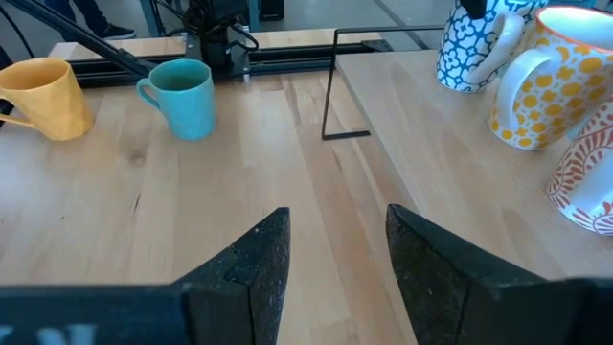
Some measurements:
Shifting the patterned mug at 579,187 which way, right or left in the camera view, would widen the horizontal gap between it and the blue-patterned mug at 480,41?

right

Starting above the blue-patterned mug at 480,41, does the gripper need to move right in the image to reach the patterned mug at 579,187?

yes

